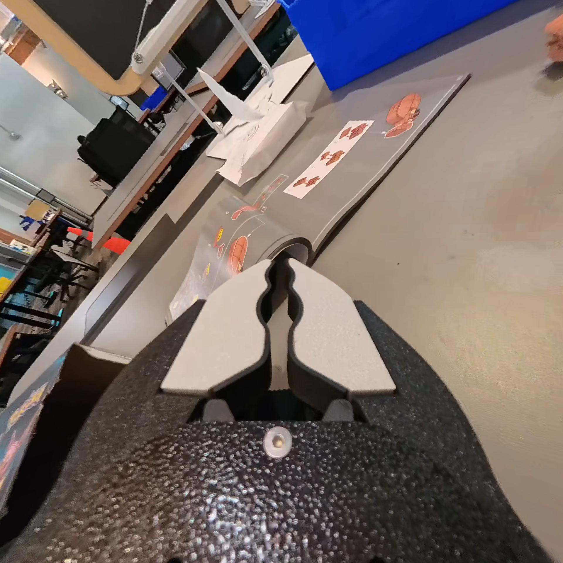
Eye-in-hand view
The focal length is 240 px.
From the lens, point [553, 95] is about 143 mm away.
Between point [217, 216] and point [122, 112], the greater distance from the camera belongs to point [122, 112].
Point [174, 13] sits 345 mm from the camera.
